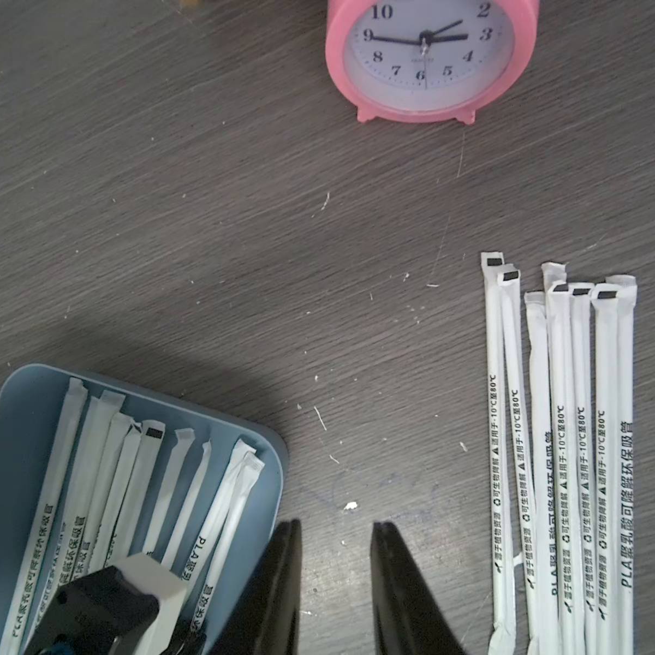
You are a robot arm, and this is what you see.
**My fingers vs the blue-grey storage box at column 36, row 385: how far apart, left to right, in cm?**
left 20.0 cm

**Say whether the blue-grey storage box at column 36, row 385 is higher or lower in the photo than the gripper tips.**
higher

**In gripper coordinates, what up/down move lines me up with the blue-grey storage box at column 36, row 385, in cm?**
down 4.7 cm

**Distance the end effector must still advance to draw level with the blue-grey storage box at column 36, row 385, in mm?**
130 mm

